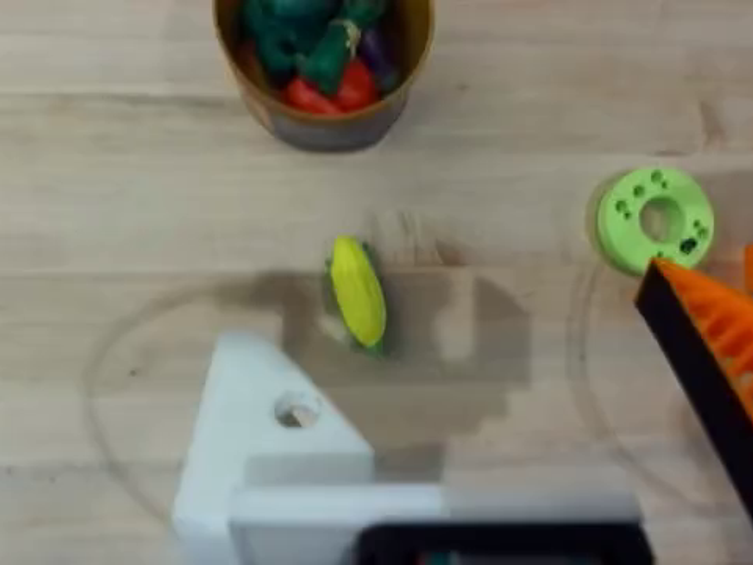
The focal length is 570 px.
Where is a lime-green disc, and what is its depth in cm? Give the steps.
Pixel: (659, 193)
Edge pixels: (596, 221), (712, 221)
Apparent span = 712 - 596 = 116 px
Physical span ≈ 9.4 cm
Distance = focal length · physical span / apparent span = 570 · 9.4 / 116 = 46.2 cm
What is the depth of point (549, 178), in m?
0.498
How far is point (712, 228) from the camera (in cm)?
46.5
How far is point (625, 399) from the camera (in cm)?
45.5
